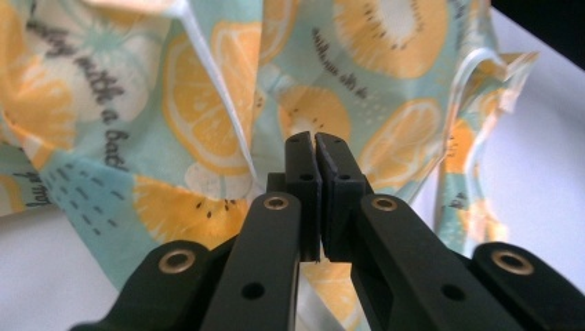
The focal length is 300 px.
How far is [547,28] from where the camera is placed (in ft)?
1.038

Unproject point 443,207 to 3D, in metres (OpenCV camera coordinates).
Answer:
(0.079, 0.022, 0.156)

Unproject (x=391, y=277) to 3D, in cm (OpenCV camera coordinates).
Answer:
(2.0, 2.2, 5.9)

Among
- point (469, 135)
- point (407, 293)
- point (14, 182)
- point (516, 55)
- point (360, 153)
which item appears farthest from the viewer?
point (516, 55)

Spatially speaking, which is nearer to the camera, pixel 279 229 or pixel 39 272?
pixel 279 229

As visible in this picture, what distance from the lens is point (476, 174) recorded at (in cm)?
18.0

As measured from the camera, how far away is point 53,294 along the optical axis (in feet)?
0.316

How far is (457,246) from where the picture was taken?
0.473ft

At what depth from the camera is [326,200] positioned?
0.087 meters

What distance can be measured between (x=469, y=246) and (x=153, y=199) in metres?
0.141

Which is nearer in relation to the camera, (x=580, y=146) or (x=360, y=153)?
(x=360, y=153)

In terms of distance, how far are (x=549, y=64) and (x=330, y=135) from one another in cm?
31.9

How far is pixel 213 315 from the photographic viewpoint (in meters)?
0.047

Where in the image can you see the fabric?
(207, 104)

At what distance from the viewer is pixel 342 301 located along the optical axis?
0.118 metres

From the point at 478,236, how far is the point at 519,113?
6.00 inches

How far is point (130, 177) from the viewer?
74mm

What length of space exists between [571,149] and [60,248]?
13.45 inches
